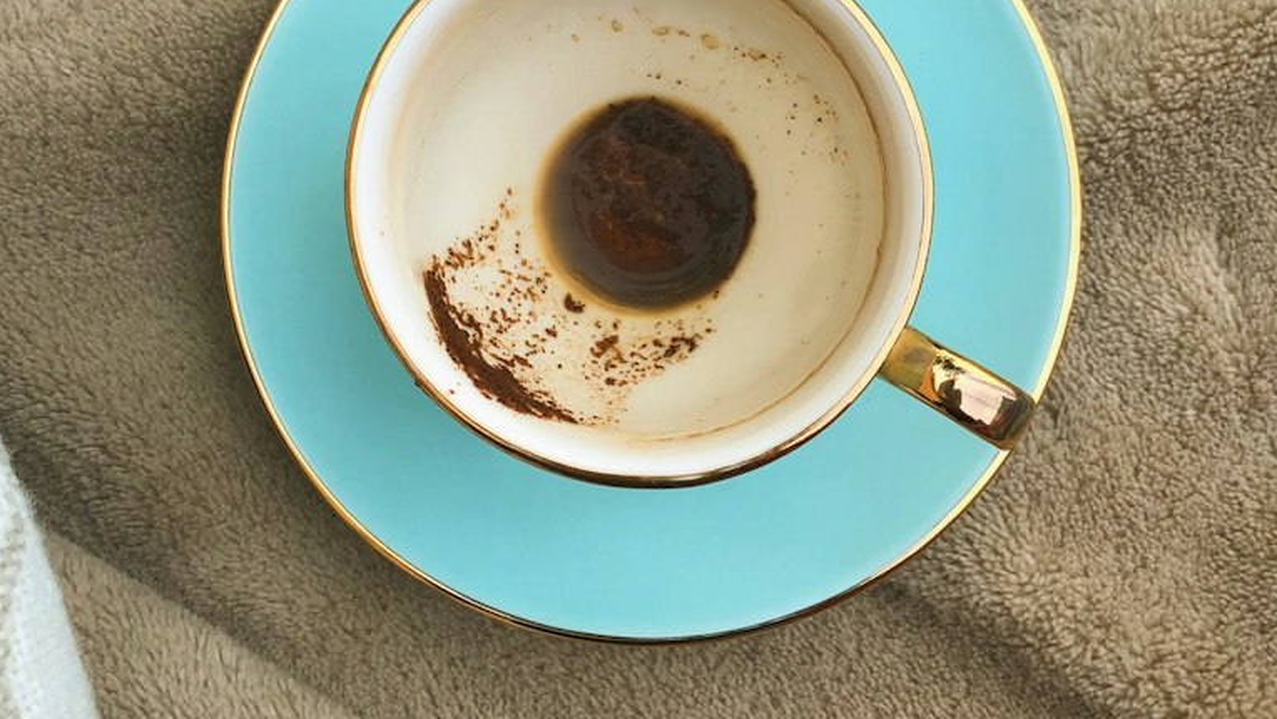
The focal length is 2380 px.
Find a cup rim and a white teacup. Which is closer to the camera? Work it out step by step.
Cup rim: at (544, 457), depth ≈ 34.7 cm
White teacup: at (669, 199), depth ≈ 38.7 cm
Comparison: 34.7 < 38.7
Answer: cup rim
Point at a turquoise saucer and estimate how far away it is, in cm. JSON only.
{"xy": [711, 524], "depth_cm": 38.8}
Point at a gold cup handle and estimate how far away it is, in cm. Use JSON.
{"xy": [958, 387], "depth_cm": 34.5}
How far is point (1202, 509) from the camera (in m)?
0.405
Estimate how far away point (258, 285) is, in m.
0.389
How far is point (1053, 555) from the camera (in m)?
0.404
